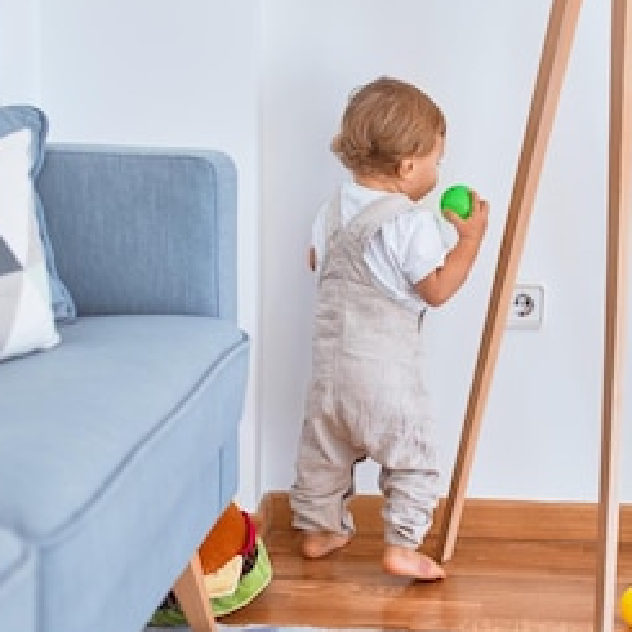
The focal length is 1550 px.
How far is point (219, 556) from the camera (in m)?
2.37
